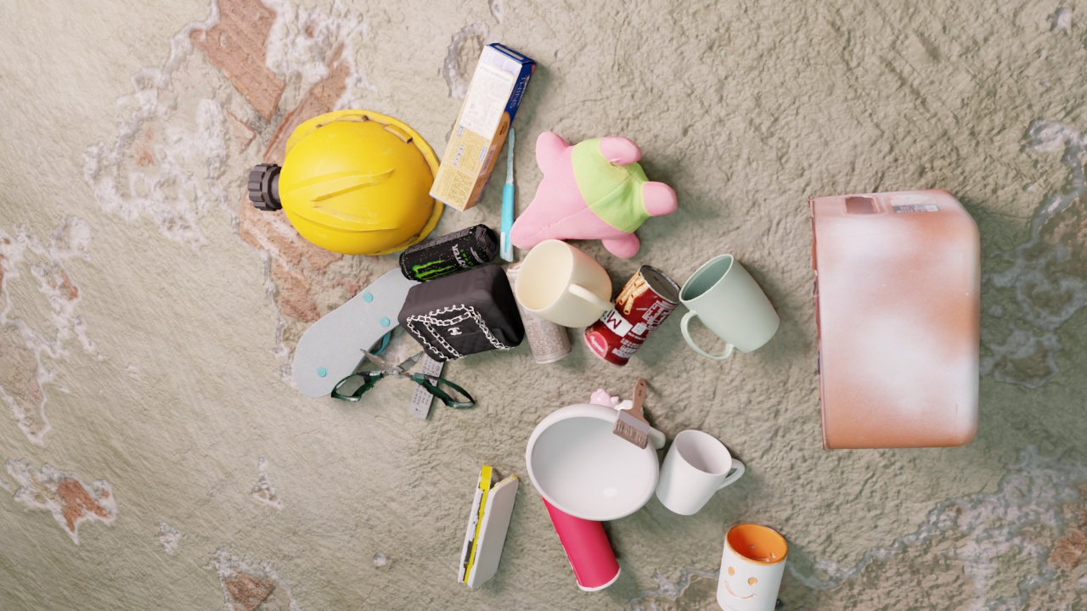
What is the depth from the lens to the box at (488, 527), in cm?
121.2
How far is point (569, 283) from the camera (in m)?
0.924
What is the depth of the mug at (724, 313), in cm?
94.3
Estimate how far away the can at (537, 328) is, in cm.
104.8
